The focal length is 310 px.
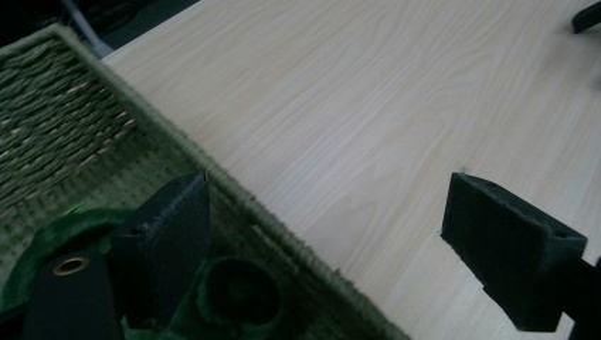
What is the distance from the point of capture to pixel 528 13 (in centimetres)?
38.5

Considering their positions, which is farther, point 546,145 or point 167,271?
point 546,145

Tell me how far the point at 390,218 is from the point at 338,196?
0.047 meters

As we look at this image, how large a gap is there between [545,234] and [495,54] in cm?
36.4

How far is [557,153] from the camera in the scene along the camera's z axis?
277 millimetres

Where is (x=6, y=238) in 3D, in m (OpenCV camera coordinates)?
(-0.242, 0.056, 0.251)

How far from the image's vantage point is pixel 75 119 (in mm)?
254

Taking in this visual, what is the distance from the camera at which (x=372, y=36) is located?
374 mm

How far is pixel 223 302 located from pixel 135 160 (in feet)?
0.565

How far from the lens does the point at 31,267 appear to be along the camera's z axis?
0.182 meters

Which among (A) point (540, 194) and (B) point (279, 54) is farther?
(B) point (279, 54)

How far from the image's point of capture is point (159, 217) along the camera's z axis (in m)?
0.068

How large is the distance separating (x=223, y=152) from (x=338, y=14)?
0.247m

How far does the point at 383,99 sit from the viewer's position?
1.047 feet

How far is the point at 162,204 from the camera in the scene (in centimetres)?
7.4

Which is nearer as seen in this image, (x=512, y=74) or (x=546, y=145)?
(x=546, y=145)

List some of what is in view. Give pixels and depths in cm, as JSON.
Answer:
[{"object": "dark green cloth", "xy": [55, 234], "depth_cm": 18.8}]

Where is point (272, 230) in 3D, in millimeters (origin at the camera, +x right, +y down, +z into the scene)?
(-12, 26, 132)
